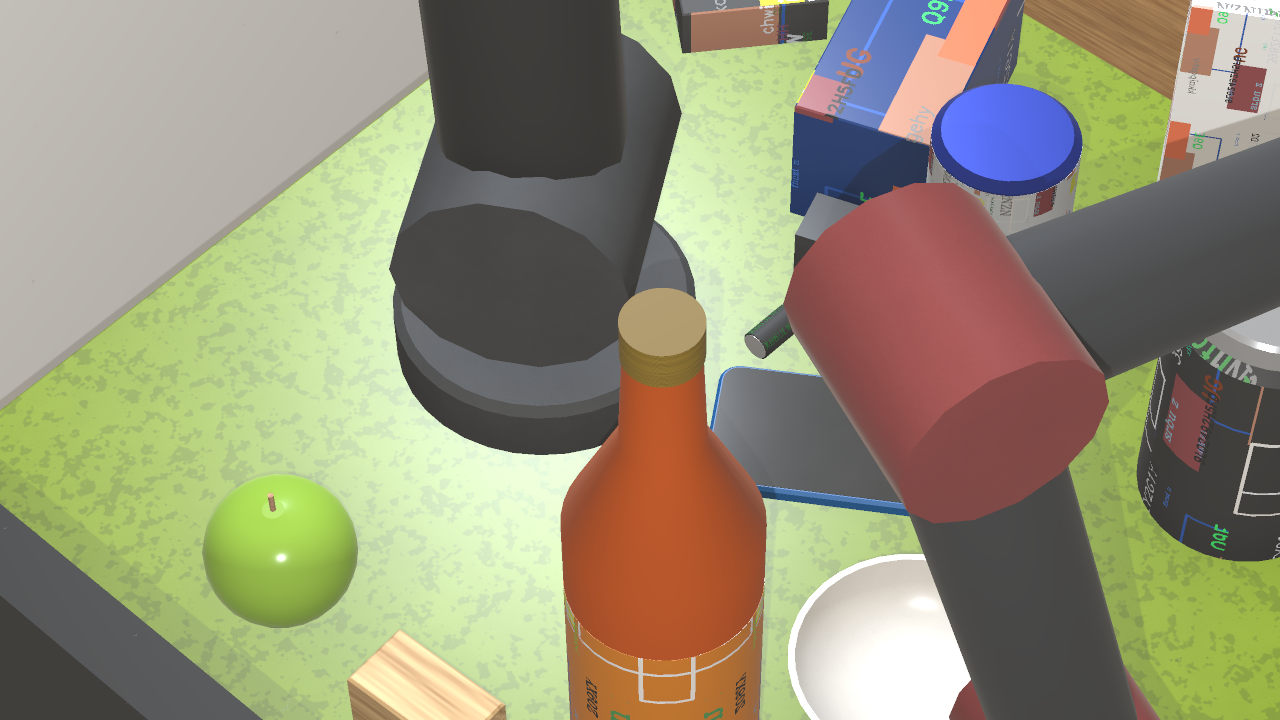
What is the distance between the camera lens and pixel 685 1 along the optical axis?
59.24 inches

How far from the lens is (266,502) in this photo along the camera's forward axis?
1275 millimetres

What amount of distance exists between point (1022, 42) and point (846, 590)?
0.360 metres

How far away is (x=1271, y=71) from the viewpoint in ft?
4.141

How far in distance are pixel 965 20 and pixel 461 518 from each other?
0.339m

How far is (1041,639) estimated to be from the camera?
916 mm

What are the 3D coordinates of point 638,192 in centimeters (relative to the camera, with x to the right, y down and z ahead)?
(-0.1, -7.1, 129.2)

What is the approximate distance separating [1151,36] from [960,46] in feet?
3.617

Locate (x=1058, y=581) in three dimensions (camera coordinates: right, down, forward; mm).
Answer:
(124, 65, 895)

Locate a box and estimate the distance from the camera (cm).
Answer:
(893,91), 140.1 cm

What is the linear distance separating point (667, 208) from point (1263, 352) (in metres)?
0.347

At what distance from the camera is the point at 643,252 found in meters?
1.298

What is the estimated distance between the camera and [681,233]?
1.447 meters

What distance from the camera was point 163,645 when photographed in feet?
2.643

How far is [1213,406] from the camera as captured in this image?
1.247m

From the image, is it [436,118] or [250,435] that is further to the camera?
[250,435]

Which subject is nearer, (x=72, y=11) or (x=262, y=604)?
(x=262, y=604)

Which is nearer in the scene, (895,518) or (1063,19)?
(895,518)
